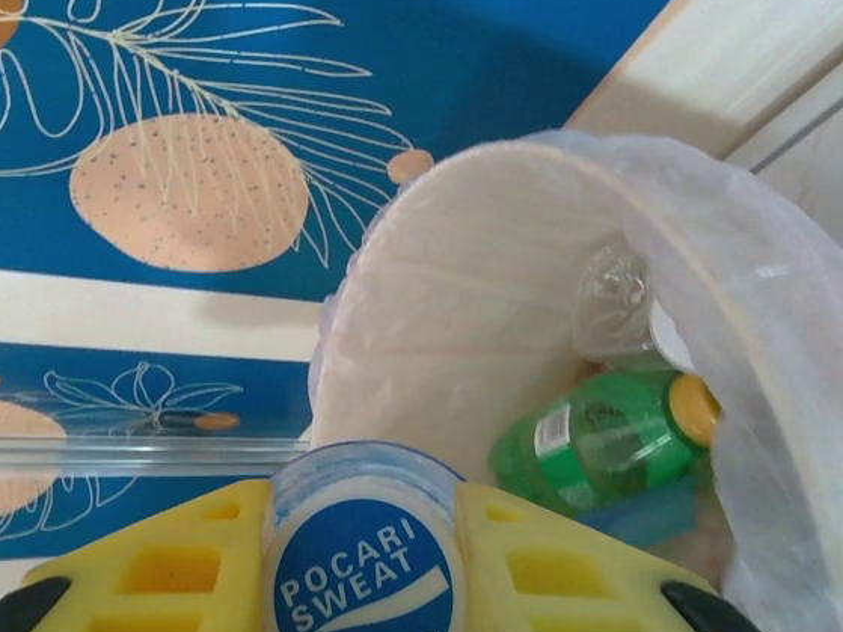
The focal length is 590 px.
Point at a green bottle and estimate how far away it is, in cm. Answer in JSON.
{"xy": [626, 435], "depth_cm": 24.7}
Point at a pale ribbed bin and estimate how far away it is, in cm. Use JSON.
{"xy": [445, 332], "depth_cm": 32.1}
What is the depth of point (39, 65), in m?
0.322
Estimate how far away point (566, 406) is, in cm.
27.5
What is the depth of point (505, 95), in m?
0.382
